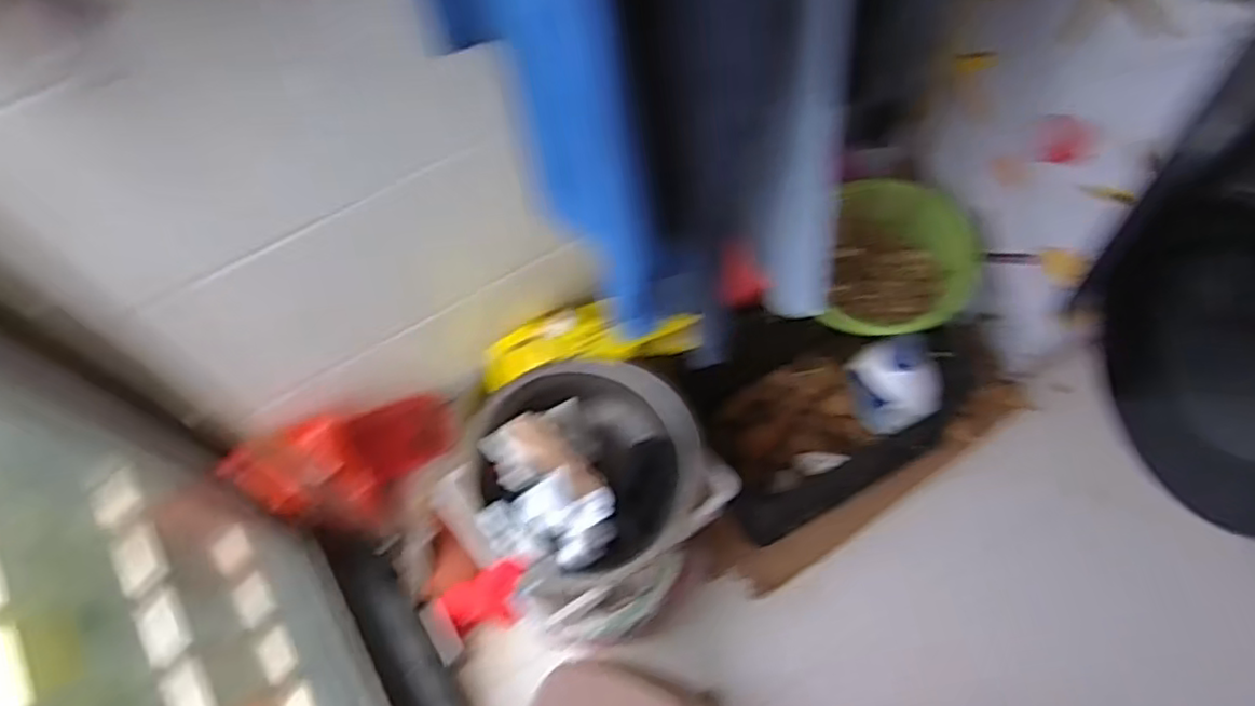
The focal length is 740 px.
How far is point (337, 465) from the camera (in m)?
1.253
